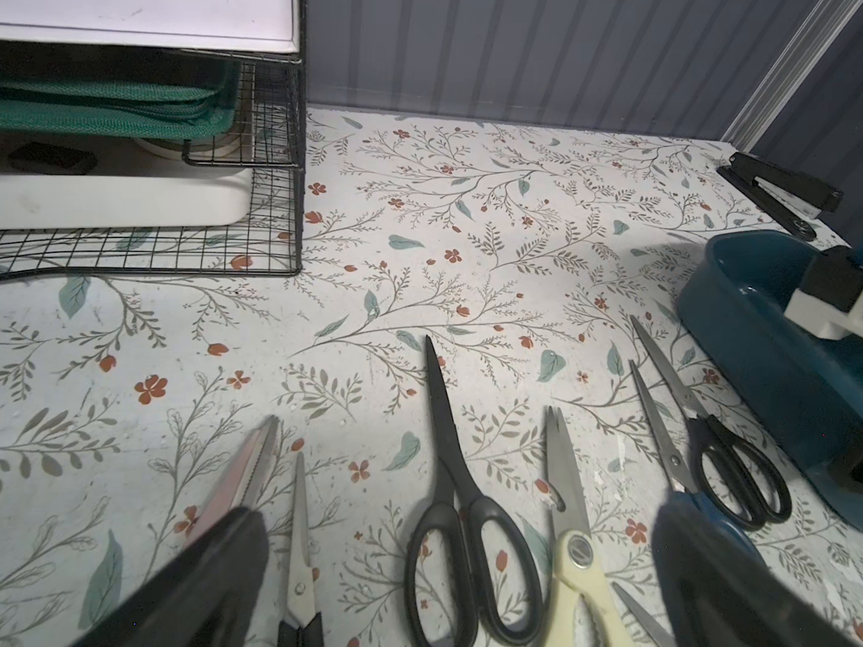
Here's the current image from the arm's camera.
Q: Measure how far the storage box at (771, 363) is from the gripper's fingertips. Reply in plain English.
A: My estimate: 323mm.
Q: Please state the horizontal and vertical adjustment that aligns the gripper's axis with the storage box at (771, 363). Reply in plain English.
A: Move 240mm to the right and 99mm down.
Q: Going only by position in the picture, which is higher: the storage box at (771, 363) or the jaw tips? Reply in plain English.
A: In the picture, the storage box at (771, 363) appears higher than the jaw tips.
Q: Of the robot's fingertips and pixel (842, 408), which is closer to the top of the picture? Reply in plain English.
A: Pixel (842, 408) is nearer the top of the picture than the robot's fingertips.
